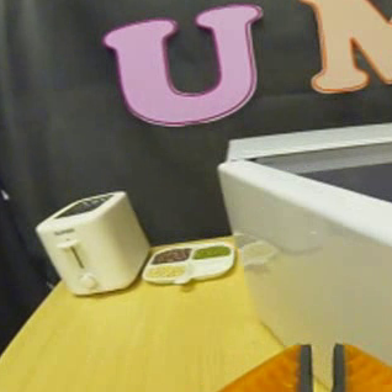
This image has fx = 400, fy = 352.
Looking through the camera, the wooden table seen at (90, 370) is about 16.1in away.
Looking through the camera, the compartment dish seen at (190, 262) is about 26.0in away.
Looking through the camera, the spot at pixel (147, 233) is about 33.1in away.
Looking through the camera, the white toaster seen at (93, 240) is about 22.8in away.
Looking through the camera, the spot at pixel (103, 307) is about 22.3in away.
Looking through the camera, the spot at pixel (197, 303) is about 20.7in away.
